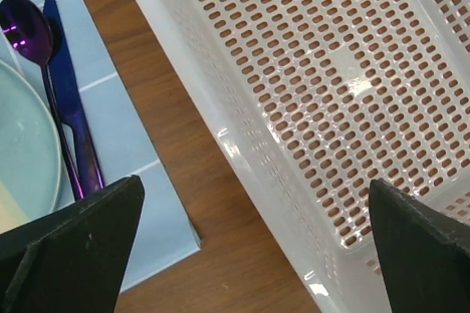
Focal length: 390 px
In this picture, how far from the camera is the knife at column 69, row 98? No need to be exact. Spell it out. thirty-two centimetres
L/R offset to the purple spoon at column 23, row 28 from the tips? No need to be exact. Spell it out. left: nineteen centimetres
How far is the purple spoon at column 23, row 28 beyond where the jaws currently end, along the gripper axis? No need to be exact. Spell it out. eighteen centimetres
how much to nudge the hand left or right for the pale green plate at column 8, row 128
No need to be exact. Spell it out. left: twenty centimetres
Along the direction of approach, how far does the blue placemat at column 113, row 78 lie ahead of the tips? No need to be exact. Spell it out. seventeen centimetres
